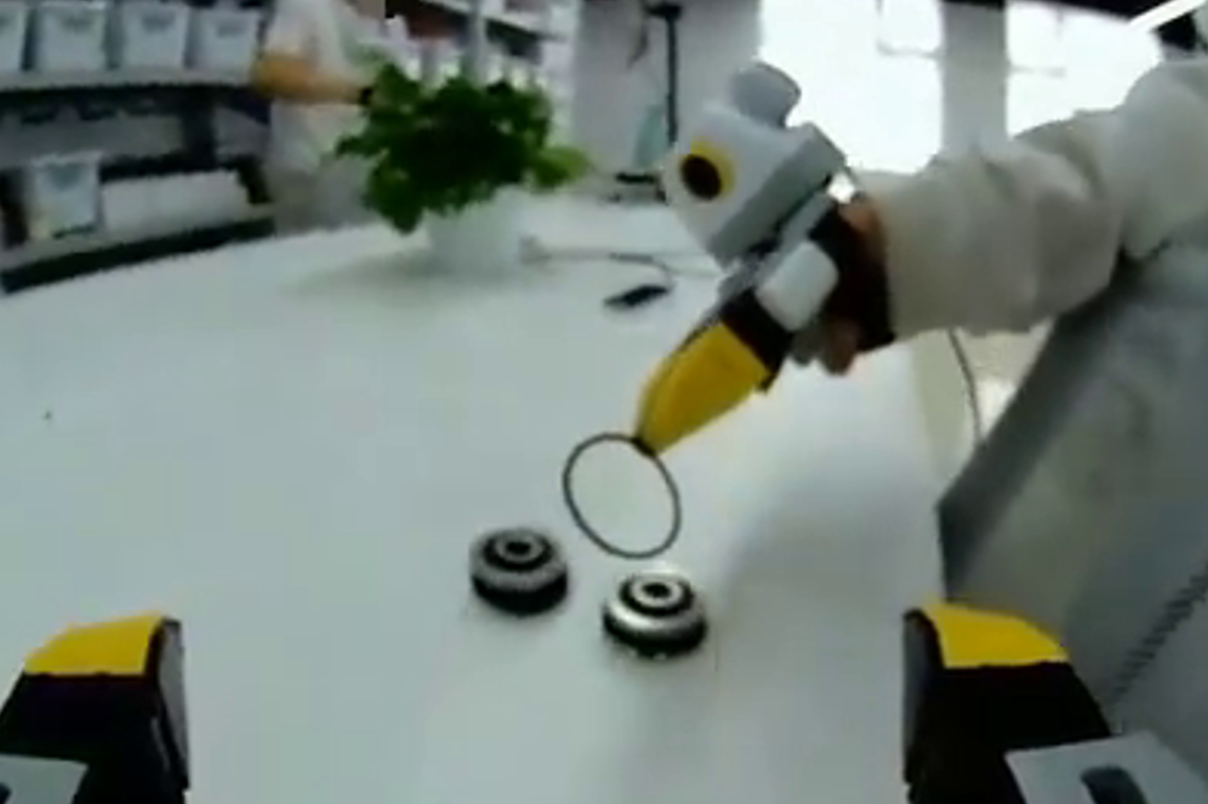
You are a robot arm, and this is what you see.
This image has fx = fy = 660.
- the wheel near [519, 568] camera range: 26 centimetres
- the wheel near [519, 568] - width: 4 centimetres
